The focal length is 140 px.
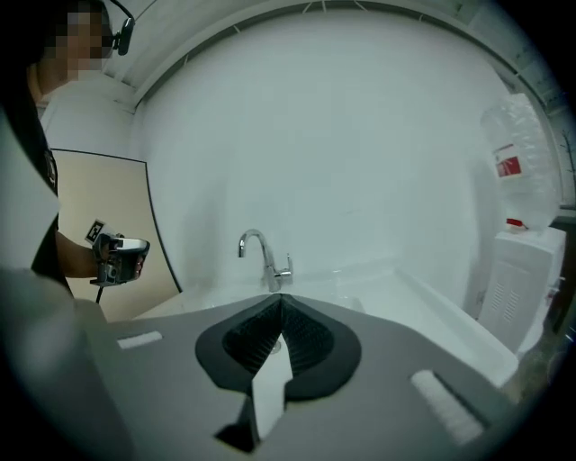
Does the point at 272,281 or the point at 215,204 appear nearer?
the point at 272,281

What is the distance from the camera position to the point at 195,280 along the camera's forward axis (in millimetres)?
730

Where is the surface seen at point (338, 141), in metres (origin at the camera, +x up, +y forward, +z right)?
(0.340, 0.462, 0.211)

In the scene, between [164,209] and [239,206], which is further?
[164,209]

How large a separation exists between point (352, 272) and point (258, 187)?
0.521m

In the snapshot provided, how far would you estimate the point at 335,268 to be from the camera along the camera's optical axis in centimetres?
51.4

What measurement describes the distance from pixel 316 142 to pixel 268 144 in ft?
0.662

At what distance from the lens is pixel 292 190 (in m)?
0.527

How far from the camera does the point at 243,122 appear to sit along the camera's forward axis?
0.547m

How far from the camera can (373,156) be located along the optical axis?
1.428 feet

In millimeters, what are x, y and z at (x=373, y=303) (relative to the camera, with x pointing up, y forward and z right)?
(-254, 375, 295)

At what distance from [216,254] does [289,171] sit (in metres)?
0.538

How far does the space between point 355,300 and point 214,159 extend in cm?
87.1

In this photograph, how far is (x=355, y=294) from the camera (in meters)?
0.425

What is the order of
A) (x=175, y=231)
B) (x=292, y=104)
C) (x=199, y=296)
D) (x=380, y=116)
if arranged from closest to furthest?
1. (x=380, y=116)
2. (x=292, y=104)
3. (x=199, y=296)
4. (x=175, y=231)

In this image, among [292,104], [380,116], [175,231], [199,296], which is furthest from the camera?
[175,231]

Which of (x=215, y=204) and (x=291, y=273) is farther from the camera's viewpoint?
(x=215, y=204)

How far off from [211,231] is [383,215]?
77.8 cm

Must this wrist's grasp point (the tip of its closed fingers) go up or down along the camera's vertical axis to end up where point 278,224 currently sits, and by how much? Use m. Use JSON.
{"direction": "up", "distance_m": 0.068}

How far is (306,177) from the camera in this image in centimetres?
50.8

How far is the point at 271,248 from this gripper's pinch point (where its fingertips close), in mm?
469

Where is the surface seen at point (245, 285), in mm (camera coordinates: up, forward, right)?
(-283, 624, -195)

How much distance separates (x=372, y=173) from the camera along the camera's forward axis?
0.444 m

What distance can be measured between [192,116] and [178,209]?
0.612 meters

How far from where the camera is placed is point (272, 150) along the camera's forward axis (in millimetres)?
530

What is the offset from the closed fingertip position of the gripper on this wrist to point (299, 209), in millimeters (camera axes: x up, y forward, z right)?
(128, 422, 63)

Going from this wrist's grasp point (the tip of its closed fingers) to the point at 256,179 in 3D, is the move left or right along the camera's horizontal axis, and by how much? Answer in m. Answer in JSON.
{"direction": "left", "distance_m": 0.118}
